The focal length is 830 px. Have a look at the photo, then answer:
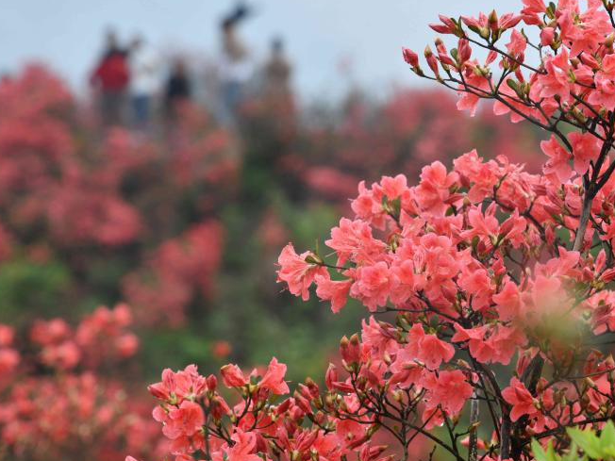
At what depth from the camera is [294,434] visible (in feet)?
6.06

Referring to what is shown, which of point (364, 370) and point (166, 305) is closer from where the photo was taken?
point (364, 370)

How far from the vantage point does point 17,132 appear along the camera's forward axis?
12.0 meters

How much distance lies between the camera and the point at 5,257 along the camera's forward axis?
10.3 meters

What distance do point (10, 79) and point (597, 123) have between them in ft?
47.8

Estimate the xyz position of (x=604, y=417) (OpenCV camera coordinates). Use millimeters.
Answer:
(639, 403, 1764)

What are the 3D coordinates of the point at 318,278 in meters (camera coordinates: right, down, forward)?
(0.02, 0.10, 1.80)

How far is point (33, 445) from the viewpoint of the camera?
5.16 m

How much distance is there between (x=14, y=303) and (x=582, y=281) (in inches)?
329

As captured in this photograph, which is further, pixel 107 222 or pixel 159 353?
pixel 107 222

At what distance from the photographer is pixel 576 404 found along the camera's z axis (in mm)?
1962

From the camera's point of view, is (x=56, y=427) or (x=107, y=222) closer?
(x=56, y=427)

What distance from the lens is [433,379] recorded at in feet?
5.58

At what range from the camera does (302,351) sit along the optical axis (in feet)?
26.6

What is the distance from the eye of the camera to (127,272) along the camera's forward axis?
1057cm

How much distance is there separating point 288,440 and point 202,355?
6.70 meters

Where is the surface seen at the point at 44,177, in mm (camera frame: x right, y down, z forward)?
(-3614, -729, 11631)

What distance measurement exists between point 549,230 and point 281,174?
999cm

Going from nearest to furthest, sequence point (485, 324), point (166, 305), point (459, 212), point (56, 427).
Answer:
point (485, 324) → point (459, 212) → point (56, 427) → point (166, 305)

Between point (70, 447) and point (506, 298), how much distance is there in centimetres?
475

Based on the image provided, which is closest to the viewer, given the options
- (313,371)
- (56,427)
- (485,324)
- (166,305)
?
(485,324)

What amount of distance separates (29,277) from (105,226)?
1.55 metres

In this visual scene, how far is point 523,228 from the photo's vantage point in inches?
70.8
